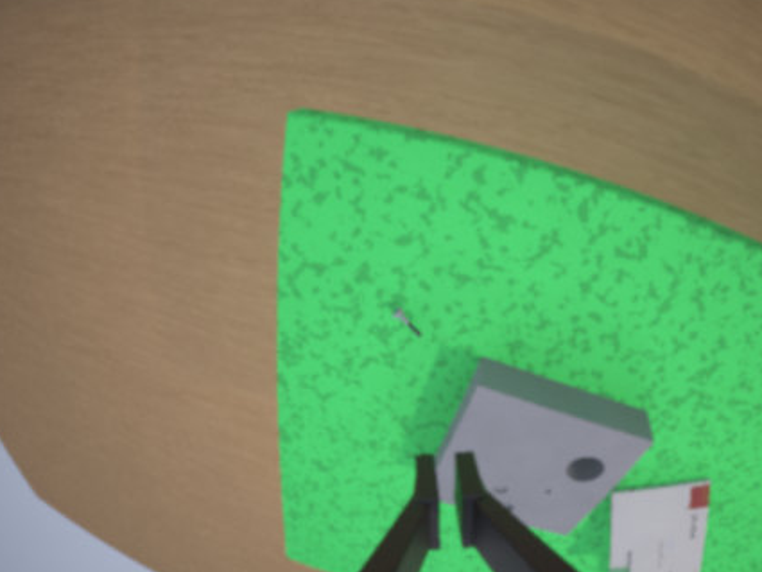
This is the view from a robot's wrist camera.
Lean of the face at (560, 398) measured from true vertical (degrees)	0
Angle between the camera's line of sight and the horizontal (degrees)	57
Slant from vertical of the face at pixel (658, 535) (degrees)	64
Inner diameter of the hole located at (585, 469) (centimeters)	3
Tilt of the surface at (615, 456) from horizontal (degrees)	0
